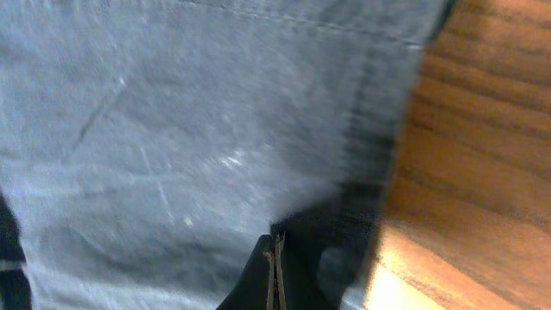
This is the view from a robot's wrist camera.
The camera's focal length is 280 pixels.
Estimate the distance from the camera to the spot at column 87, row 269.
About 16.3 centimeters.
Camera distance of the spot at column 443, row 270?
About 9.5 centimeters.
What's the camera's distance to the spot at column 523, row 194?
About 8.3 centimeters.
